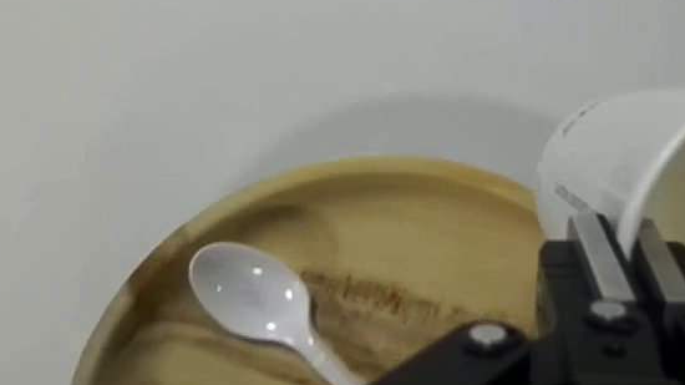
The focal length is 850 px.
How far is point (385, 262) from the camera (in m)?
0.361
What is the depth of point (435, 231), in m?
0.358
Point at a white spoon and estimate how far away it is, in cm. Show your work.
Pixel: (253, 292)
Opposite edges: (264, 343), (301, 277)
Apparent size = sqrt((301 - 264)^2 + (343 - 277)^2) = 76 px
Real size: about 3.3 cm
Distance = focal length * real size / apparent size = 850 * 3.3 / 76 = 36.9 cm
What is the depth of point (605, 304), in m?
0.127
